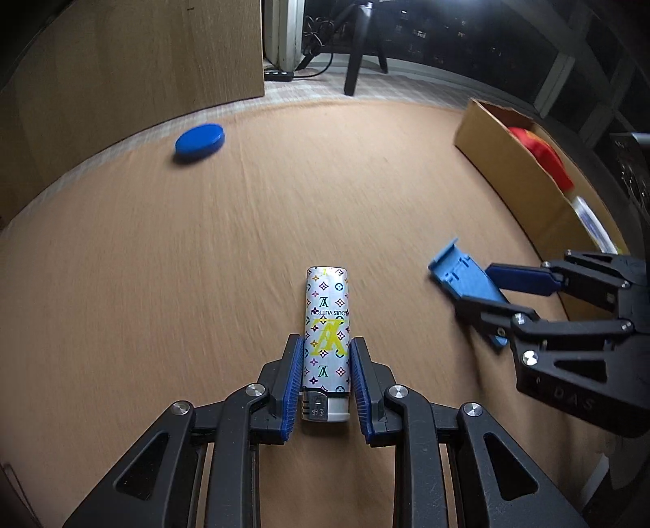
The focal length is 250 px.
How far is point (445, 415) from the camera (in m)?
0.07
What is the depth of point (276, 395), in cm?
7.7
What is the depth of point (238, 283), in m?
0.14
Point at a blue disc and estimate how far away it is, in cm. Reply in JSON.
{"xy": [202, 140], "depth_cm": 18.3}
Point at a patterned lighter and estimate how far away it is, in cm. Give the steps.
Position in the image: (326, 358)
Opposite edges: (305, 343), (348, 344)
Size in the image = sqrt((348 - 305)^2 + (344 - 343)^2) = 43 px
True size ≈ 2.1 cm
Depth = focal length * true size / size in the image = 250 * 2.1 / 43 = 12.2 cm
